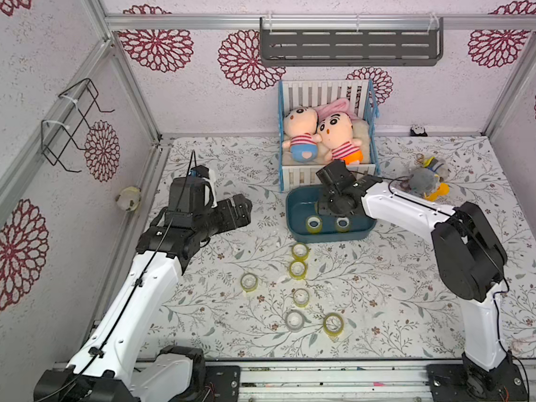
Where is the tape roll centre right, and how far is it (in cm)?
(313, 224), 100.4 cm
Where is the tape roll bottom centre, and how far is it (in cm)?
(333, 323), 83.9 cm
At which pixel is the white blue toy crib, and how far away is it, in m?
(361, 94), 1.144 m
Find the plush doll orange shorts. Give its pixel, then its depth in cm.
(334, 132), 104.4 cm
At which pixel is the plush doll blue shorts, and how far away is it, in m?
(301, 124), 1.084 m
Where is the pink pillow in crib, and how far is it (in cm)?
(342, 106), 114.1 cm
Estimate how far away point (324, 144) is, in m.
1.075
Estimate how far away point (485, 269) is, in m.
0.541
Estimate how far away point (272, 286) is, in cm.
90.2
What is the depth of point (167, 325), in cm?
83.7
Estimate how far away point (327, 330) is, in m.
0.822
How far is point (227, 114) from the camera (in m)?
1.210
